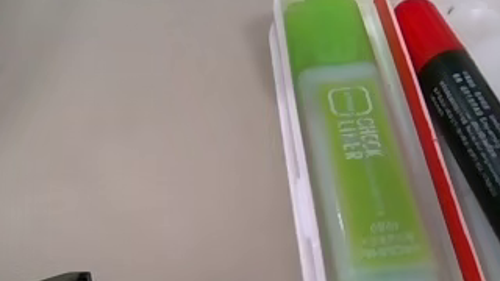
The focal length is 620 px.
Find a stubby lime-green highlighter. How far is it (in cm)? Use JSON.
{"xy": [375, 233], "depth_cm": 16.7}
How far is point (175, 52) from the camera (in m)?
0.23
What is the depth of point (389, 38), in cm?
21.0
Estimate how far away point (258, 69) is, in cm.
22.6
